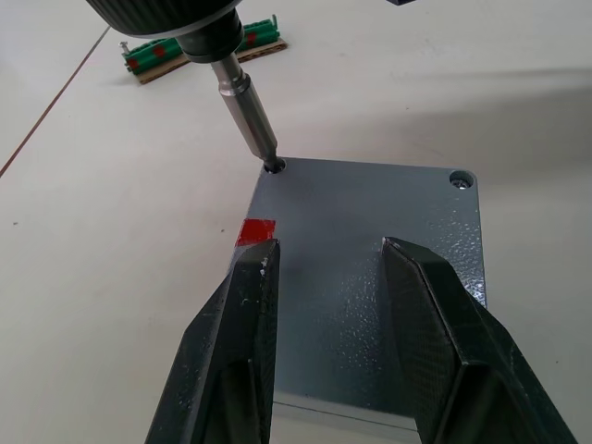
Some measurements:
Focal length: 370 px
Along the camera's viewing axis, how much farther is the lid at x=367, y=277 than the spot at pixel x=142, y=31?
[A] 12 mm [B] 26 mm [C] 56 mm
[B]

What depth would a depth sensor at the camera report for the spot at pixel x=268, y=222?
[A] 173 mm [B] 117 mm [C] 256 mm [D] 79 mm
[B]

The spot at pixel x=420, y=399 and the spot at pixel x=468, y=211: which of them is farther from the lens?
[A] the spot at pixel x=420, y=399 [B] the spot at pixel x=468, y=211
[B]

how far is it the lid at x=367, y=277 to the spot at pixel x=420, y=399
[A] 9 mm [B] 18 mm [C] 37 mm
[C]

